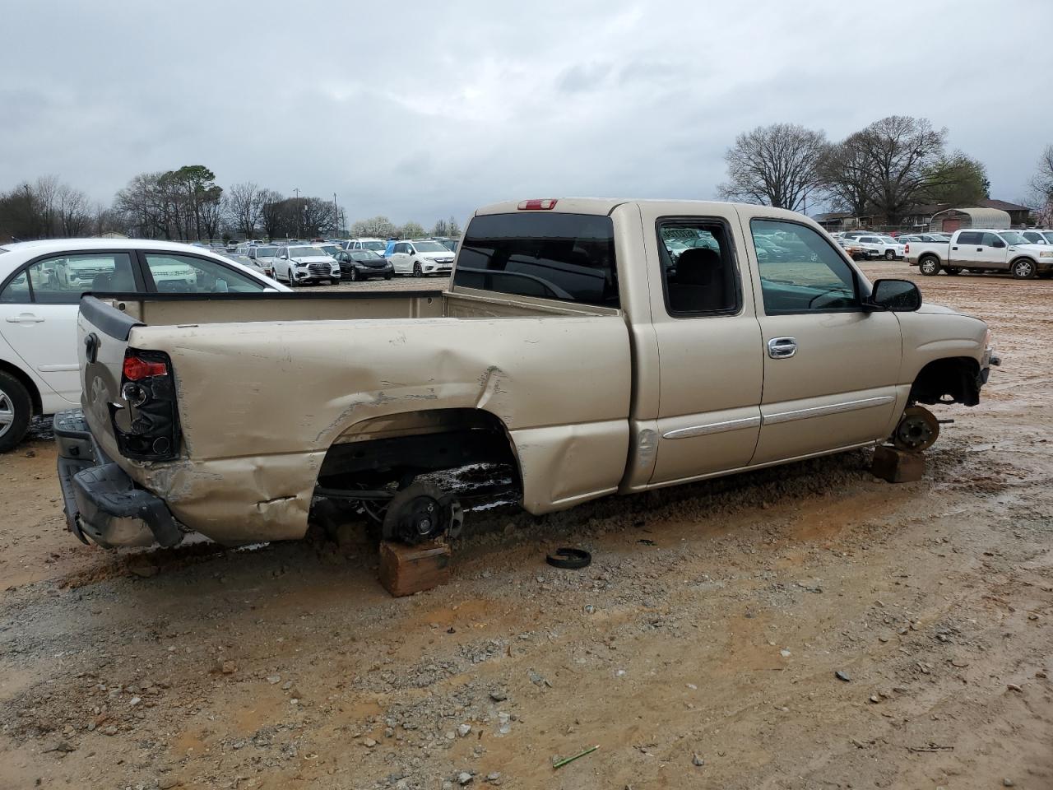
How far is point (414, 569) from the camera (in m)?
3.828
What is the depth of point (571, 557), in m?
4.246
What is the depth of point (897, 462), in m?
5.566
